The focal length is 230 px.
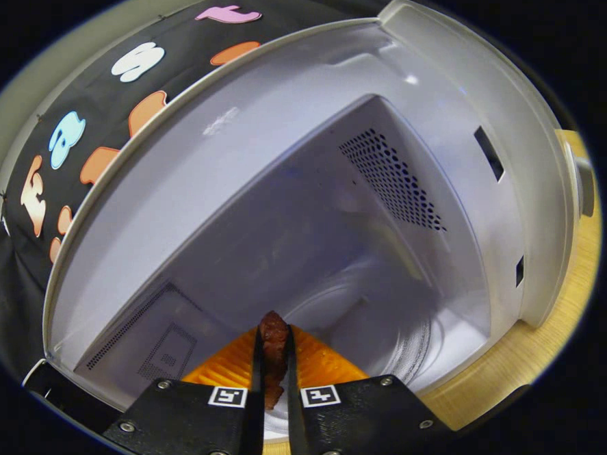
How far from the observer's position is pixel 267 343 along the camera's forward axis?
0.104 m

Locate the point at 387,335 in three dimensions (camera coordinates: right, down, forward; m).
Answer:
(0.077, 0.105, 0.159)

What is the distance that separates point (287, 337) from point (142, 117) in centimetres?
58.1

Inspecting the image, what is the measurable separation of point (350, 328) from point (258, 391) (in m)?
0.152

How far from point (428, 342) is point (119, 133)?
69.9 centimetres

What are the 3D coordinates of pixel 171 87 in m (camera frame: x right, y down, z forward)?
(-0.302, -0.400, 0.351)

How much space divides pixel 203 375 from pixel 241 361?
22 mm

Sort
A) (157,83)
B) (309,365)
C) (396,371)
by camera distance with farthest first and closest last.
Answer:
(157,83) → (396,371) → (309,365)

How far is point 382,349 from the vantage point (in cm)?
14.8

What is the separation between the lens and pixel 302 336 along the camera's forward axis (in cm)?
11.5

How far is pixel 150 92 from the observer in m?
0.340

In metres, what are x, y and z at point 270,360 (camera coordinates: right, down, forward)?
(-0.015, 0.081, 0.096)

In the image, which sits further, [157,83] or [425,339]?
[157,83]

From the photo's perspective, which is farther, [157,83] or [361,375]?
[157,83]

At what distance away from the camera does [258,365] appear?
83mm

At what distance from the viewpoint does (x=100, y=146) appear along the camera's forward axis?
339 mm

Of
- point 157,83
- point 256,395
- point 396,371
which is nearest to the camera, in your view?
point 256,395

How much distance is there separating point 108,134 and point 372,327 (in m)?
0.699

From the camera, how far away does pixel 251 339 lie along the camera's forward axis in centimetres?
10.9

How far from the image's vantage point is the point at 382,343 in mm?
155

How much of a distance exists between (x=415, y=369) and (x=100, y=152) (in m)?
0.730

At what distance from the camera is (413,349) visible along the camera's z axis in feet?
0.424

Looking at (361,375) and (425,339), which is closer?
(361,375)
